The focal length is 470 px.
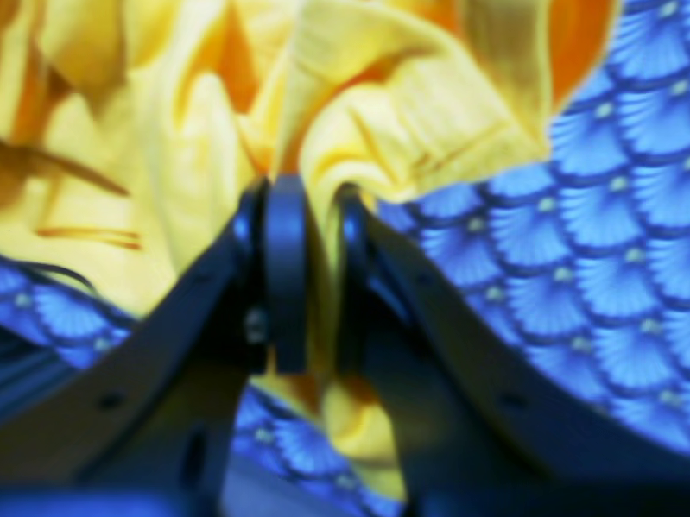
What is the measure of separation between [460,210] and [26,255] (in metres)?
0.17

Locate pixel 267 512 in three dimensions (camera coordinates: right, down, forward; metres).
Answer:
(-0.034, 0.110, 0.208)

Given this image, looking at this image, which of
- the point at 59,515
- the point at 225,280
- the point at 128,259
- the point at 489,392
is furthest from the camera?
the point at 128,259

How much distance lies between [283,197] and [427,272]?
1.43 inches

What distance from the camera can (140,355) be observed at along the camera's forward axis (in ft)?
0.21

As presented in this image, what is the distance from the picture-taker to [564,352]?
0.20 meters

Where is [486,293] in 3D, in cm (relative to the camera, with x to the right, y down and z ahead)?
(5.6, 1.3, 19.2)

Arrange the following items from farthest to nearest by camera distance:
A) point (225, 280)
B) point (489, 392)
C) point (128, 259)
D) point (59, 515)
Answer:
point (128, 259) > point (225, 280) > point (489, 392) > point (59, 515)

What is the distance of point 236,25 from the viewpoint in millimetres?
156

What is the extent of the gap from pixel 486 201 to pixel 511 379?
133 mm

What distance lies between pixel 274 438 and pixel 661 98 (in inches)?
7.95

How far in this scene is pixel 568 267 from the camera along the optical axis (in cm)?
19.1

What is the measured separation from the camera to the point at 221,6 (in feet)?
0.48

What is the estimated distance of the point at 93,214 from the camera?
0.17m

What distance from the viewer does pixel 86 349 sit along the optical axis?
0.20 m

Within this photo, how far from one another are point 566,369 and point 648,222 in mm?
65

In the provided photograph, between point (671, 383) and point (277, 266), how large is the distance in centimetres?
18.2

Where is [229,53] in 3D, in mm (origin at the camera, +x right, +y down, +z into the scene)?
(-40, -70, 156)

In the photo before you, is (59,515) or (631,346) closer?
(59,515)

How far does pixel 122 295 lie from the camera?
168 mm

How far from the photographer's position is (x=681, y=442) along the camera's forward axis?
0.20m

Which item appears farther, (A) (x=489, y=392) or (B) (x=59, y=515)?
(A) (x=489, y=392)

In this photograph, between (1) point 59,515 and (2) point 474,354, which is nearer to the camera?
(1) point 59,515
